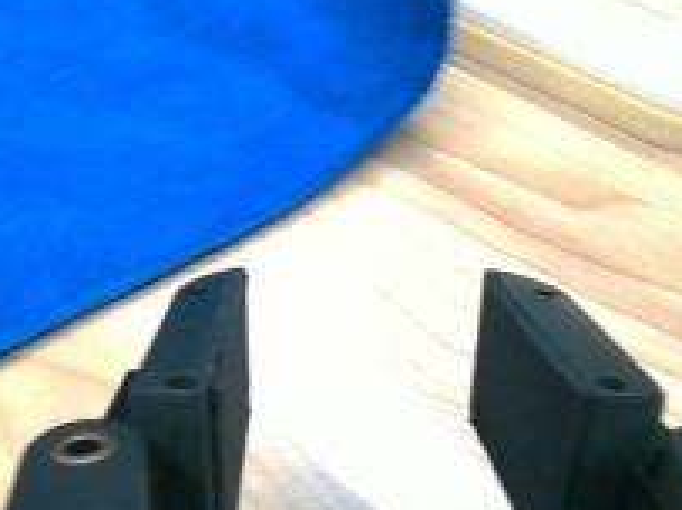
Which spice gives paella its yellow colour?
Saffron
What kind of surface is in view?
It is a light surface with a wood grain.
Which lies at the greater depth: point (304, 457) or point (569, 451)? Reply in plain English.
Of point (304, 457) and point (569, 451), the one sitting further away is point (304, 457).
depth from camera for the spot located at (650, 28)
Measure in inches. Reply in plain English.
The spot located at (650, 28) is at a depth of 8.0 inches.
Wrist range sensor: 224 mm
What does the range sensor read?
224 mm
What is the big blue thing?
It looks like a piece of blue cloth with a curved edge.
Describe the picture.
Two dark gripper fingers are held open over a pale wood-grain surface, with a blue cloth at the upper left and part of a white item with a yellowish edge at the upper right.
